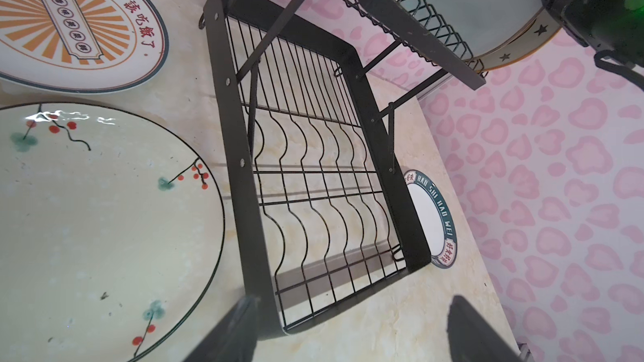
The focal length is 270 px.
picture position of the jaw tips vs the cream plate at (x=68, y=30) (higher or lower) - Lower
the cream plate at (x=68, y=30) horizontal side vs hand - Left
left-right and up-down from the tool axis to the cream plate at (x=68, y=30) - 27.2 cm to the left and 7.0 cm up
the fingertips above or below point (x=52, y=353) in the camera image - Above
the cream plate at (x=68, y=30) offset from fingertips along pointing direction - 23.3 cm
